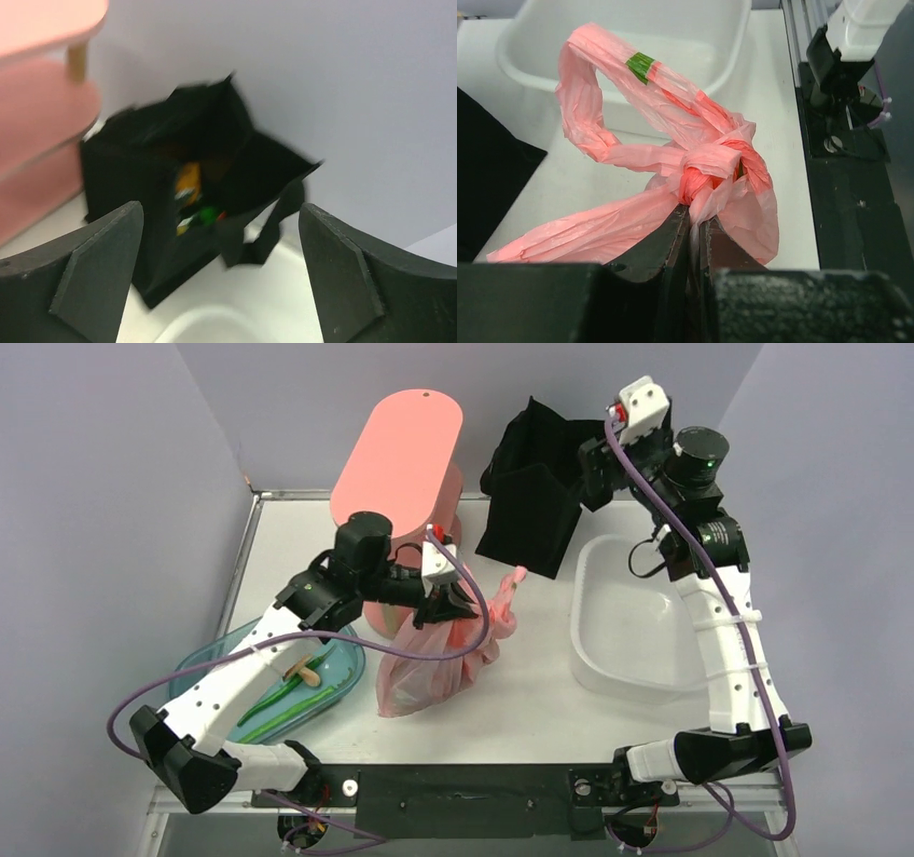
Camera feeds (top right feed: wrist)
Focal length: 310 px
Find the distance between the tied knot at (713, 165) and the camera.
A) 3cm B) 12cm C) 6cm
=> B
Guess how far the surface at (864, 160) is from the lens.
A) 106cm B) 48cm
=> B
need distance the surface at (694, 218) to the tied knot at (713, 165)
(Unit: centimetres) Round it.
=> 2cm.
